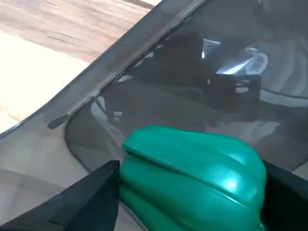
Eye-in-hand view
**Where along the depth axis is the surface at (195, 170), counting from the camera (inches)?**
3.3

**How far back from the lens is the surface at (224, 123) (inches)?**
6.6

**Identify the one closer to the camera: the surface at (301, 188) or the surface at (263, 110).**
surface at (301, 188)

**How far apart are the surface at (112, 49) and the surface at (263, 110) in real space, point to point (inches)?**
4.0

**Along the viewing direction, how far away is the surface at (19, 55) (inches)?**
6.6

